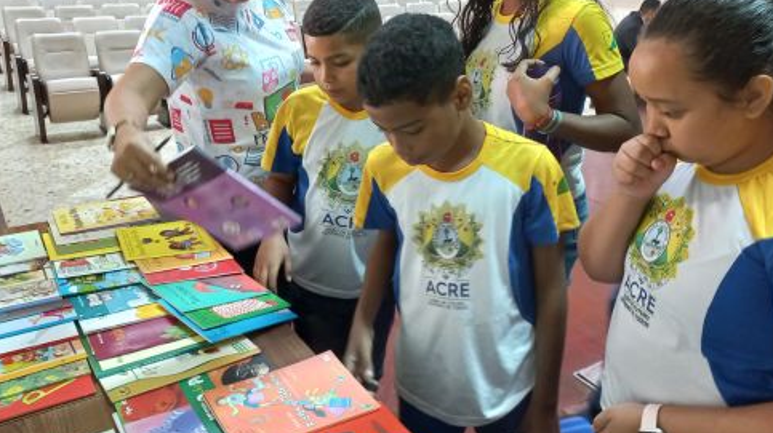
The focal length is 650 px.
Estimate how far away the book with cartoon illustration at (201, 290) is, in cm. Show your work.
Edge pixels: (159, 299), (259, 284)
True size: about 19.4 cm
Apparent size = sqrt((259 - 159)^2 + (299 - 284)^2) = 101 px
Depth = focal length * true size / apparent size = 650 * 19.4 / 101 = 124.9 cm
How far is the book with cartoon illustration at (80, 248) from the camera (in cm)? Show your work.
Edge pixels: (44, 246), (118, 246)
True size: about 16.0 cm
Apparent size = 118 - 44 = 74 px
Depth = focal length * true size / apparent size = 650 * 16.0 / 74 = 140.5 cm
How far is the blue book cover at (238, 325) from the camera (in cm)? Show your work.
Edge pixels: (171, 315), (295, 315)
True size: about 21.6 cm
Apparent size = 295 - 171 = 124 px
Depth = focal length * true size / apparent size = 650 * 21.6 / 124 = 113.2 cm
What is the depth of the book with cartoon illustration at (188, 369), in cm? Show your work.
Edge pixels: (104, 391), (253, 342)
True size: about 24.8 cm
Apparent size = sqrt((253 - 104)^2 + (391 - 342)^2) = 157 px
Depth = focal length * true size / apparent size = 650 * 24.8 / 157 = 102.7 cm
